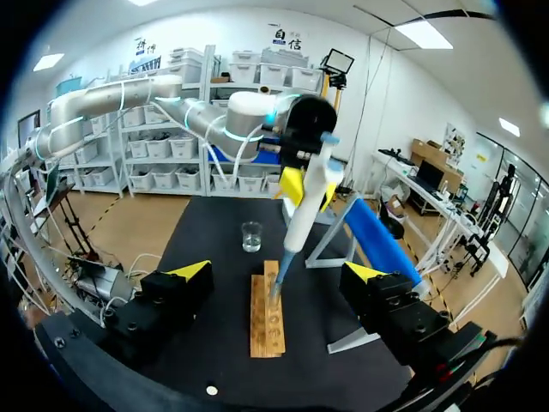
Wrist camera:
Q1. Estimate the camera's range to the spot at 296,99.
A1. 8.8 inches.

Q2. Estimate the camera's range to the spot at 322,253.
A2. 23.8 inches.

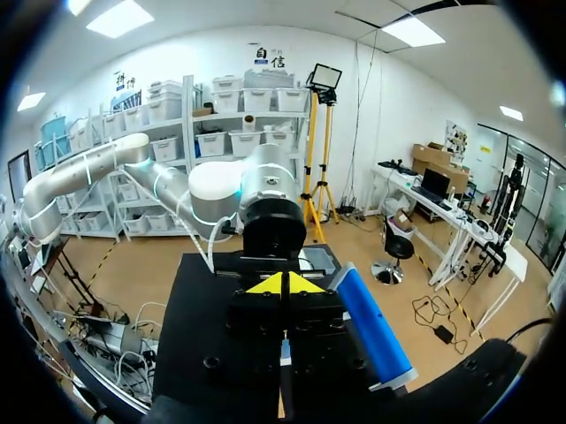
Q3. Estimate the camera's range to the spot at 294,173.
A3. 93.5 inches.

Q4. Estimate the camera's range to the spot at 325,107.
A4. 82.0 inches.

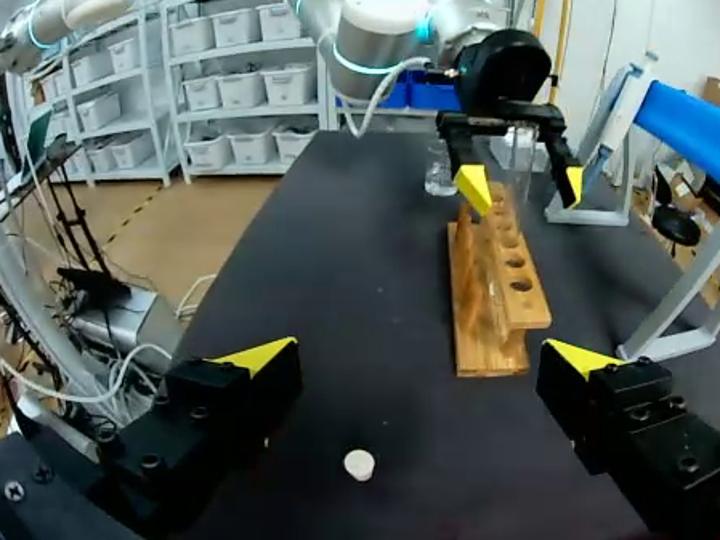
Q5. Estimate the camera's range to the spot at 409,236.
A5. 18.5 inches.

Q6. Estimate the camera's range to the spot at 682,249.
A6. 57.7 inches.

